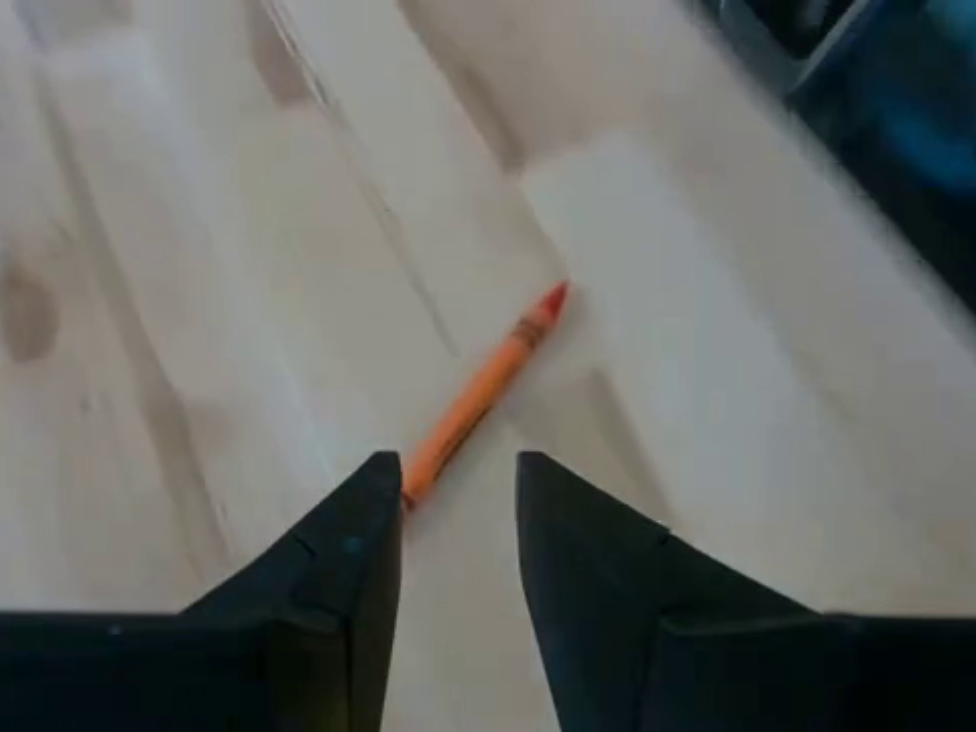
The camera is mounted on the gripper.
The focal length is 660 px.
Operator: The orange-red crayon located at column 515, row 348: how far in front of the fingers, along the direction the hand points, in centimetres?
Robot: 8.8 cm
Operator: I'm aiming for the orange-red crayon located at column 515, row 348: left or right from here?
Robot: right
